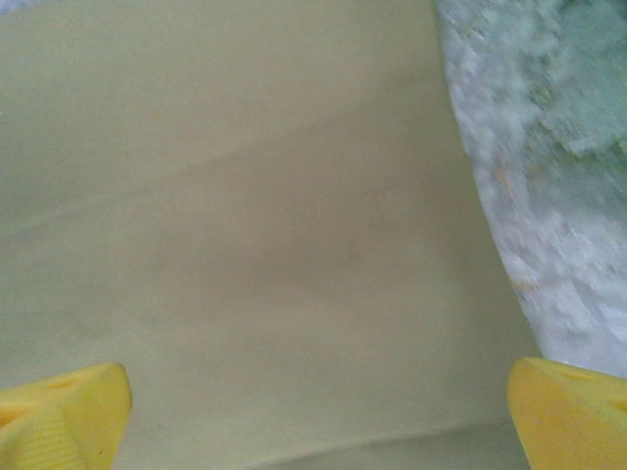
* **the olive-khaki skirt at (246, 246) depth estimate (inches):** 8
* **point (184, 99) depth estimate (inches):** 9
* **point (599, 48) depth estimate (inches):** 7
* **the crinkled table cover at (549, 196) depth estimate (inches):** 6
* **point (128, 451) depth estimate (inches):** 8
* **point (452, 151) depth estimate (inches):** 7
